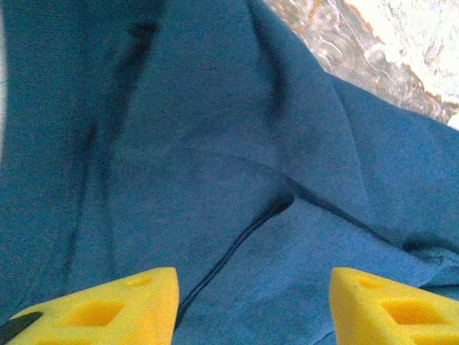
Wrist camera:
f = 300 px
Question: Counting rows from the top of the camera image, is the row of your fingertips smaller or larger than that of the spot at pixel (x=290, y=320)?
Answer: Smaller.

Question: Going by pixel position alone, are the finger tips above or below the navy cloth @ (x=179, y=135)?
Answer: Below.

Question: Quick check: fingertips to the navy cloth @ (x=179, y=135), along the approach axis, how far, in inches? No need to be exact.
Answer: ~2 in.

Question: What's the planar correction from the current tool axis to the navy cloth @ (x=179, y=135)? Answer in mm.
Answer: Left: 30 mm / up: 32 mm.

